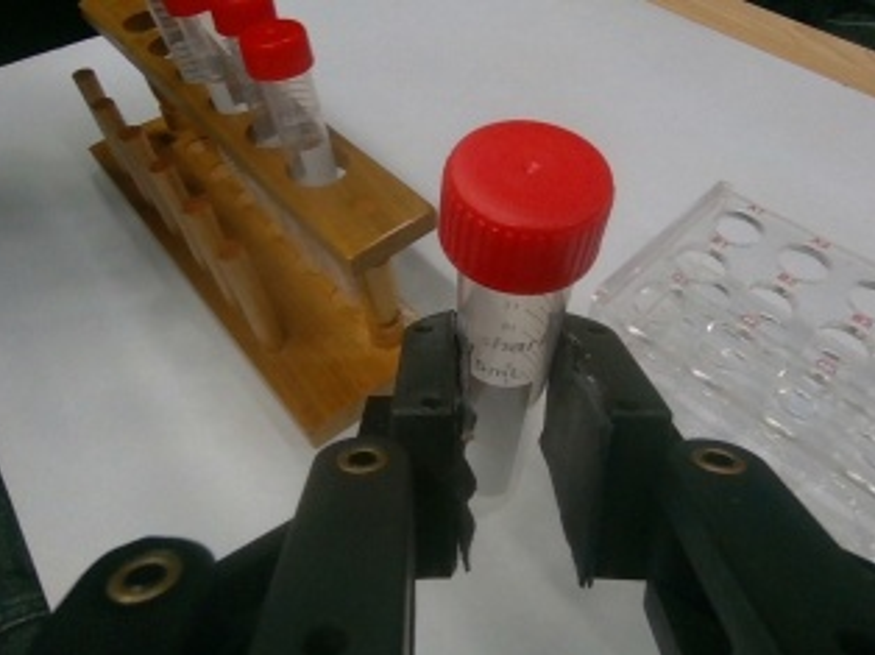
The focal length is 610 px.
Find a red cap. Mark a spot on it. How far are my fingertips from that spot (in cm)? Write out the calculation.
Where the fingertips would meet: pixel (492, 369), depth ≈ 11.2 cm
Red cap: pixel (525, 179), depth ≈ 5.9 cm
Forward = object depth − fingertip depth = 5.9 − 11.2 = -5.3 cm
Right of the fingertips ≈ -0.1 cm
Down from the fingertips ≈ -2.2 cm
Total distance = √(forward² + right² + down²) = √((-5.3)² + (-0.1)² + (-2.2)²) = 5.7 cm
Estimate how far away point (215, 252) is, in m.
0.230
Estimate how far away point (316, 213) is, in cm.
19.9
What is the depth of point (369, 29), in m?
0.451
